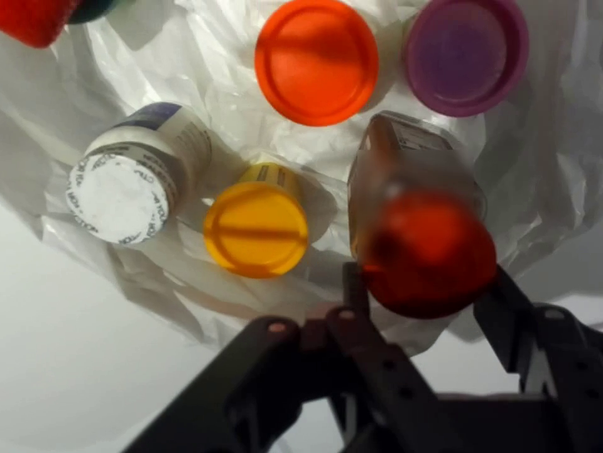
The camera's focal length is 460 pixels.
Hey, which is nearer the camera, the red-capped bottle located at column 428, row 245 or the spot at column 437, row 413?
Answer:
spot at column 437, row 413
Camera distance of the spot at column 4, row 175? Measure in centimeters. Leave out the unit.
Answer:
19
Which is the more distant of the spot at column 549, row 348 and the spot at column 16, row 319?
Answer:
spot at column 16, row 319
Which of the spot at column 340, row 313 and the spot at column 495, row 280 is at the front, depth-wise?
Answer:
spot at column 340, row 313
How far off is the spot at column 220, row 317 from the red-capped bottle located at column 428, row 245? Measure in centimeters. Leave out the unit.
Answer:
10
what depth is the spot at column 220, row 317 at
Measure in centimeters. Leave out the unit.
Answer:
20
